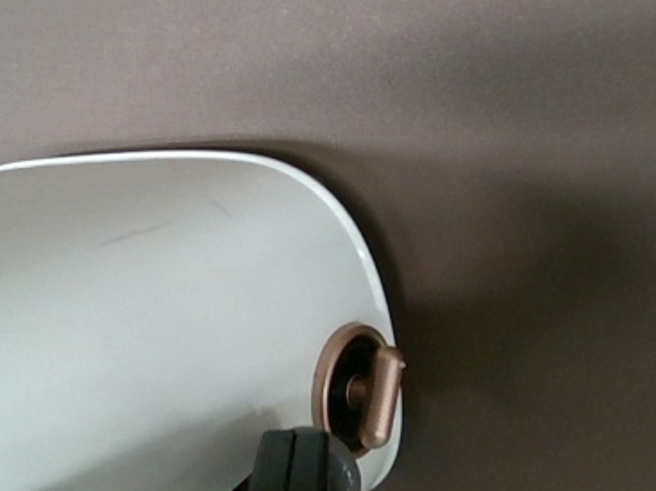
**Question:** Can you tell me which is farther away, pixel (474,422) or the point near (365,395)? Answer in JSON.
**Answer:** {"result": "pixel (474,422)"}

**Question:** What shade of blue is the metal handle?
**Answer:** It isn't blue; it's copper-coloured.

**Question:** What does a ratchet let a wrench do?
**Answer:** Turn a fastener without being repositioned

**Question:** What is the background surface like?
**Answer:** Plain, brownish and smooth

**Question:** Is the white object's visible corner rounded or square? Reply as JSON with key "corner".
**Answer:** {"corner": "rounded"}

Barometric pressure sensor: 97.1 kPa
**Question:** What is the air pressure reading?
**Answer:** 97.1 kPa

